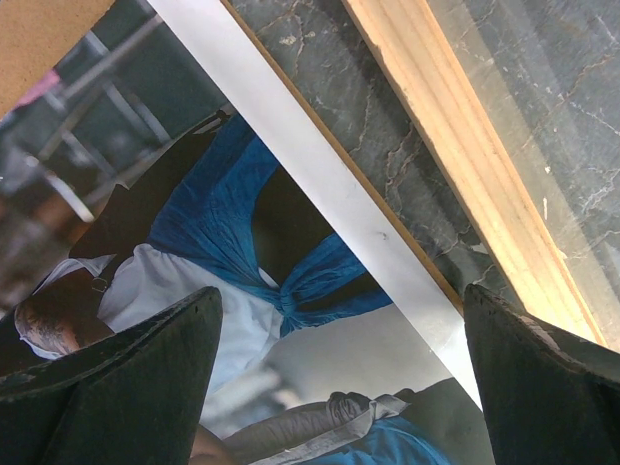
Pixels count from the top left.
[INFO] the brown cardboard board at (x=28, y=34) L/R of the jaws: left
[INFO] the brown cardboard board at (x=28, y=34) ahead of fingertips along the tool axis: 5.0 centimetres
